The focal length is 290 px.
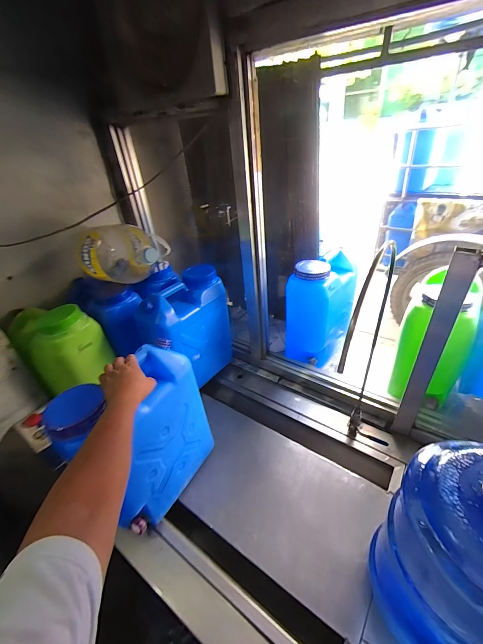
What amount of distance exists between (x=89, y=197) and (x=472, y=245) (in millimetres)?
1773

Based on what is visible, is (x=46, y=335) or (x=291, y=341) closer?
(x=46, y=335)

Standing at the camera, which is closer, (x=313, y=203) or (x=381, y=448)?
(x=381, y=448)

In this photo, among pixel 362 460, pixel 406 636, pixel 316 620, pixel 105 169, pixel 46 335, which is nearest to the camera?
pixel 406 636

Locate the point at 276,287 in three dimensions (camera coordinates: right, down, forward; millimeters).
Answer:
(168, -166, 1387)

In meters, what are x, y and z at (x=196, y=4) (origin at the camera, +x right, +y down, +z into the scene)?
(-0.098, -0.685, 0.626)

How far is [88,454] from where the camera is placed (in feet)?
1.342

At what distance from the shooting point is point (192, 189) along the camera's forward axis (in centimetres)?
137.3

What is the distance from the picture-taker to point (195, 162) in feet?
4.219

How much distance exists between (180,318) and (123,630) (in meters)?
0.837

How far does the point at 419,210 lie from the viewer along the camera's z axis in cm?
161.9

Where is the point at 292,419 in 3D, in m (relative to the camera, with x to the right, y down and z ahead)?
(0.176, 0.337, 1.006)

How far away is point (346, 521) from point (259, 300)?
68.2 centimetres

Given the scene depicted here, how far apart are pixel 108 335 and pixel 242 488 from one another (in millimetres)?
626

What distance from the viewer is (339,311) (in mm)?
1066

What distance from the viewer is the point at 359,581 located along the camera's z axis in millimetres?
633

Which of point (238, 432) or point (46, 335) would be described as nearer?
point (46, 335)

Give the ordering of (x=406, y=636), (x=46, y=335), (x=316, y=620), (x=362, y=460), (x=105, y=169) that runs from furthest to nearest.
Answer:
1. (x=105, y=169)
2. (x=362, y=460)
3. (x=46, y=335)
4. (x=316, y=620)
5. (x=406, y=636)

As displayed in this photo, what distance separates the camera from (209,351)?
1061 millimetres

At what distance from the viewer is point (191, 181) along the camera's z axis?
1.351 meters

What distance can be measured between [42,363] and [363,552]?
0.955m

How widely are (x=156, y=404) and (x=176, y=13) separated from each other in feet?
2.966

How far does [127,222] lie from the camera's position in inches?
46.73
